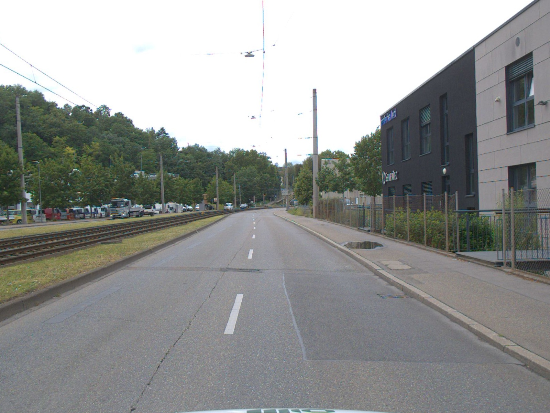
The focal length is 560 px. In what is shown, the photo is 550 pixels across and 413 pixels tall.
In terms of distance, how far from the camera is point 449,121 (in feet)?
85.4

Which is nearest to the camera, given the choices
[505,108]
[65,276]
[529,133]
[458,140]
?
[65,276]

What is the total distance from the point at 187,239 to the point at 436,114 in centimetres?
1383

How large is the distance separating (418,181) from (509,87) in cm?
1200

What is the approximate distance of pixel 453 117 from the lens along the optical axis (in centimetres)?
2570

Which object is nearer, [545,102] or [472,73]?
[545,102]

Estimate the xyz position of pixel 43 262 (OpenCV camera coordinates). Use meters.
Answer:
(-6.19, 1.42, 14.71)

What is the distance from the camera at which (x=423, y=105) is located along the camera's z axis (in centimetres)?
3031

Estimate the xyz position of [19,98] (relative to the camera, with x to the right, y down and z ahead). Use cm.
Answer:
(-2672, -1076, 5724)

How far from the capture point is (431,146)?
2989 cm

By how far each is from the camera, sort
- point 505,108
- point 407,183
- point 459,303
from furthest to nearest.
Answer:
point 407,183 → point 505,108 → point 459,303

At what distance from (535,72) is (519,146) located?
2.50 meters

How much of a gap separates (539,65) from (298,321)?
1427cm

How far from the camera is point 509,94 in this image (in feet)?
66.0

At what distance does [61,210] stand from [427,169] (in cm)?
5312

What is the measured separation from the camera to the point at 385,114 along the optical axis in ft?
129

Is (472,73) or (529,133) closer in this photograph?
(529,133)

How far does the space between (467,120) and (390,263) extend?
12548 millimetres

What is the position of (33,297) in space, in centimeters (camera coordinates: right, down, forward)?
(-359, 129, 818)

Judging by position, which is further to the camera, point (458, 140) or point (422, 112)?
point (422, 112)

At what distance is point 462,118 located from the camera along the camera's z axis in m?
24.5

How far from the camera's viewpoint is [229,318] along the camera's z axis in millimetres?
7587

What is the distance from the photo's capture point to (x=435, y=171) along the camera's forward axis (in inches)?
1125
